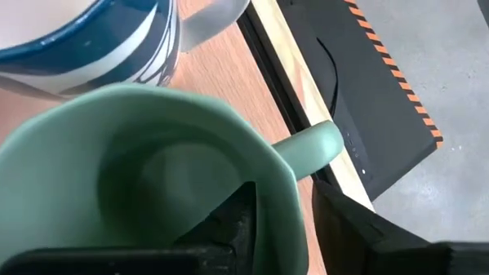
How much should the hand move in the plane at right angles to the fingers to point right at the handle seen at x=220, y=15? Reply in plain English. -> The sideways and vertical offset from the gripper's axis to the handle seen at x=220, y=15 is 2.9 cm to the left and 6.9 cm up.
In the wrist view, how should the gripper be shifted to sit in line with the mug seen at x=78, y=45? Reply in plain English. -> The planar move that aligns the end effector with the mug seen at x=78, y=45 is 5.6 cm to the left and 5.7 cm up.
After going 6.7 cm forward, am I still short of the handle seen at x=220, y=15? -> No.
